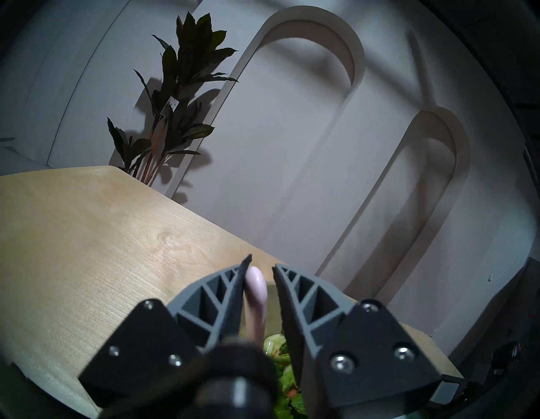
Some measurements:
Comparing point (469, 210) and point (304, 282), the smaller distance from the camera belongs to point (304, 282).
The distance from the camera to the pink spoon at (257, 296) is 10.9 cm.
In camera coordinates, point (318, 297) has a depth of 9.1 cm.
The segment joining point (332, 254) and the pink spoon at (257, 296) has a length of 202.7 cm.
